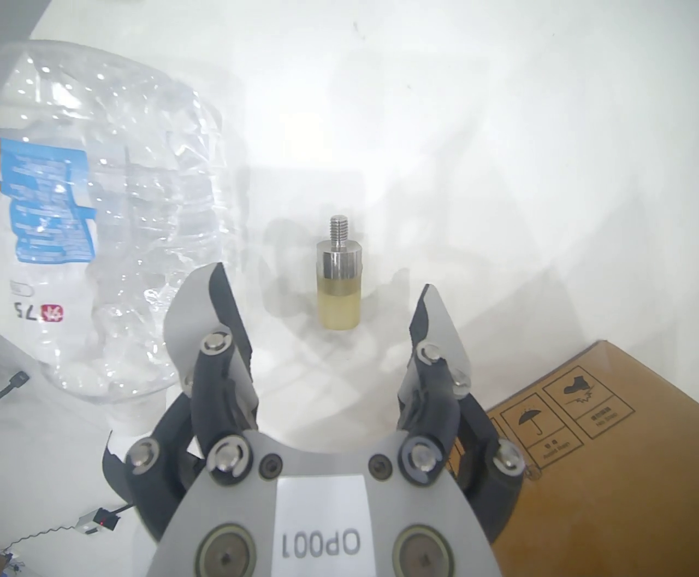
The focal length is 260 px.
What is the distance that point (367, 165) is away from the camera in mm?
135

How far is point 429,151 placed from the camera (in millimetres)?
134

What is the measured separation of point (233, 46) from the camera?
113 millimetres

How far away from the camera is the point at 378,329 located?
178mm

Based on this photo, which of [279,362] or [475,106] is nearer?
[475,106]

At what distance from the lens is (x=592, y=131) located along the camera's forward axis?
0.435 ft

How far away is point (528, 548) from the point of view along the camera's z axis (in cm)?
13.1

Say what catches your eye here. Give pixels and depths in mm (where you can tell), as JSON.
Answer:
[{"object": "small upright metal-capped cylinder", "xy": [338, 283]}, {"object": "bench", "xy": [491, 137], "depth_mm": 132}, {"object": "clear plastic bottle", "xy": [125, 229]}]

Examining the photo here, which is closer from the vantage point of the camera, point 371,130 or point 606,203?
point 371,130

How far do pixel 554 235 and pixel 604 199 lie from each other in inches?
1.43

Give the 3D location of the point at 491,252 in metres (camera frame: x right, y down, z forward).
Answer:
(0.099, -0.020, 0.160)

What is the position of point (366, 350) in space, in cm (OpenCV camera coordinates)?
(2.4, 4.7, 18.4)

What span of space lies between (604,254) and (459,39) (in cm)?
16.3

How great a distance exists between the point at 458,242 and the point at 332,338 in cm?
10.1

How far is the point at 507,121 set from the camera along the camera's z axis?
0.424 ft

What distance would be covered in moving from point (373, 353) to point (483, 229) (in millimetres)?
107

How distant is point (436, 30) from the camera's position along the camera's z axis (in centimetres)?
11.2

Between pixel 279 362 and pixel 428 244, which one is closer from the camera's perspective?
pixel 428 244
